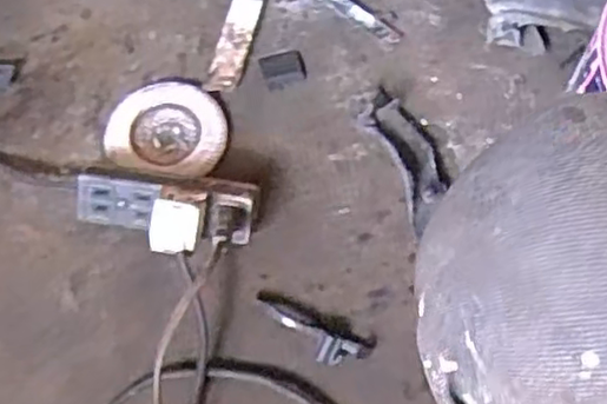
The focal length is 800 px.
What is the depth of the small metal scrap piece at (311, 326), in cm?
56.5
